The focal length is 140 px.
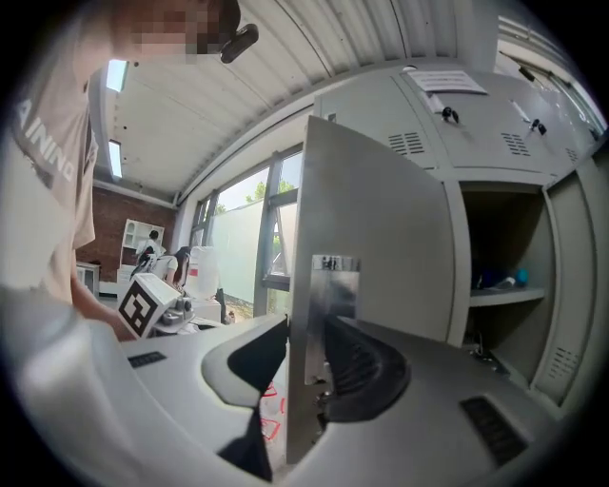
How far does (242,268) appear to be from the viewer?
5.450 feet

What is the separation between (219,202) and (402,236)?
2.887 m

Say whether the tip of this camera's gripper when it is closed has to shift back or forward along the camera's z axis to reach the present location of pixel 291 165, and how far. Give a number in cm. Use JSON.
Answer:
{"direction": "forward", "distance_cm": 142.2}

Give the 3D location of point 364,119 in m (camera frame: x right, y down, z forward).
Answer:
(0.158, -0.332, 0.294)

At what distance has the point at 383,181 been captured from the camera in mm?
123

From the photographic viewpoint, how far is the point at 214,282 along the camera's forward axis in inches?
44.79

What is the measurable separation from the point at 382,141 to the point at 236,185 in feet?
7.777

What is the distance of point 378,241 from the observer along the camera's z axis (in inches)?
4.67

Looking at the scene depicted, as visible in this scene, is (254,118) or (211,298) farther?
(254,118)

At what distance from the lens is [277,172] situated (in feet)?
5.148

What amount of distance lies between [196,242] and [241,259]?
1765 mm

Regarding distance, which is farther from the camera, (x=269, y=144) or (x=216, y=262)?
(x=269, y=144)

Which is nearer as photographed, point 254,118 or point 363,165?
point 363,165

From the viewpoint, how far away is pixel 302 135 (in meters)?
1.369

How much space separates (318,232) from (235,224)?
2.047 m

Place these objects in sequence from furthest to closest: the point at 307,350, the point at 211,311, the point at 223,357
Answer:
the point at 211,311, the point at 307,350, the point at 223,357

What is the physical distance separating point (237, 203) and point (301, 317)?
2.223m

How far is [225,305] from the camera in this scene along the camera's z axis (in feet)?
5.483

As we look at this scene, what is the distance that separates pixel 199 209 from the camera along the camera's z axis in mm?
2849

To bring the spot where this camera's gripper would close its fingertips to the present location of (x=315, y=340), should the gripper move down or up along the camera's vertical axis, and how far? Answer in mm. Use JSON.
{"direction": "down", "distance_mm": 26}

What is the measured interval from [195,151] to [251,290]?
2.324 meters

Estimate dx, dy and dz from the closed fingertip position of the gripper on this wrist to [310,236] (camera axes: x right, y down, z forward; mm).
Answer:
(11, -59, 6)

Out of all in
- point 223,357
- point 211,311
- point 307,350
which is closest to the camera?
point 223,357

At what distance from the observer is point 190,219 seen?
9.068 ft

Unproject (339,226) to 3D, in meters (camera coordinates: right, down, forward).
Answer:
(0.028, -0.014, 0.115)

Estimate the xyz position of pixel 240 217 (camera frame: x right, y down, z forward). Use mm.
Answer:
(-894, -365, 1859)

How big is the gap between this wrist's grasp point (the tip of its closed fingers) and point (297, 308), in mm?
2
